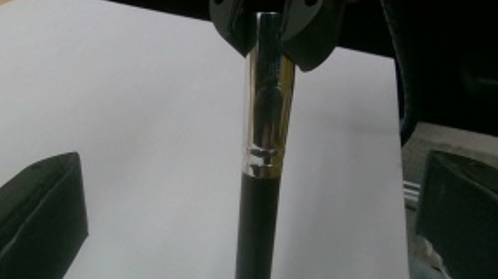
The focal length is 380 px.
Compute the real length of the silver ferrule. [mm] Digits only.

43

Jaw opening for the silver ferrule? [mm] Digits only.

11

